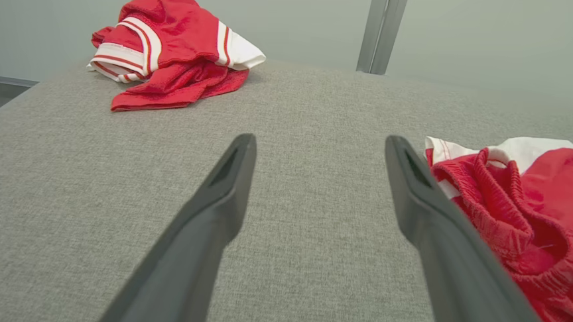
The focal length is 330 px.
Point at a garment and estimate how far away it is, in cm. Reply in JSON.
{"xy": [170, 48], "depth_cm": 34.1}
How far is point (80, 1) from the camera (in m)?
0.723
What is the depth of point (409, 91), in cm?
42.2
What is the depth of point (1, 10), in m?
0.739
